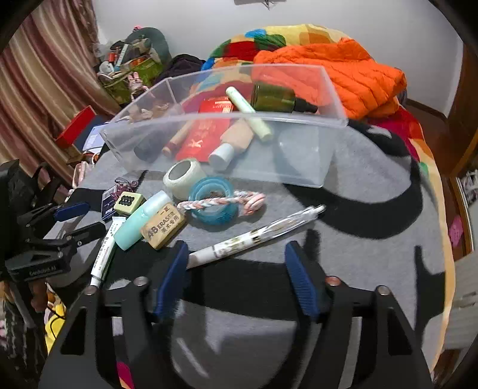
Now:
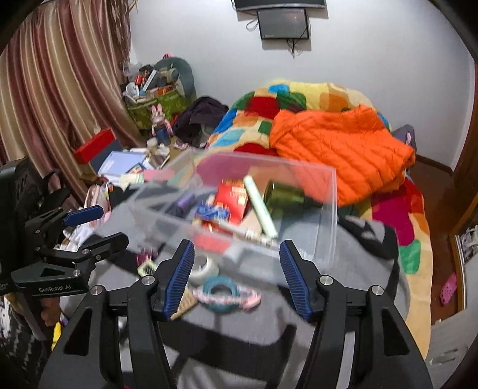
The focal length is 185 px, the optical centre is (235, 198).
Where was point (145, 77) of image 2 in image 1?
[118, 53]
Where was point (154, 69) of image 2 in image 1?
[125, 43]
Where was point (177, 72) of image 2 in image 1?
[149, 41]
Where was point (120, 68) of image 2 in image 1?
[91, 51]
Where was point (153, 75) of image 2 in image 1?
[125, 49]
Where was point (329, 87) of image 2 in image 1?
[308, 27]
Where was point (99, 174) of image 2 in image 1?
[84, 151]
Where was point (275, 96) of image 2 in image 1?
[252, 39]
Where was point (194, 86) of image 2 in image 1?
[169, 52]
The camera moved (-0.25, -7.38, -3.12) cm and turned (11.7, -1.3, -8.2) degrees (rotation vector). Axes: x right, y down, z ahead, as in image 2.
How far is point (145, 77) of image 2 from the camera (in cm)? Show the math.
In image 1: (118, 53)
Lens distortion: too large to triangulate
Depth by eye: about 145.4 cm
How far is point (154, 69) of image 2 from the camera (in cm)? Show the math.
In image 1: (125, 43)
Lens distortion: too large to triangulate
Depth by eye: about 141.2 cm
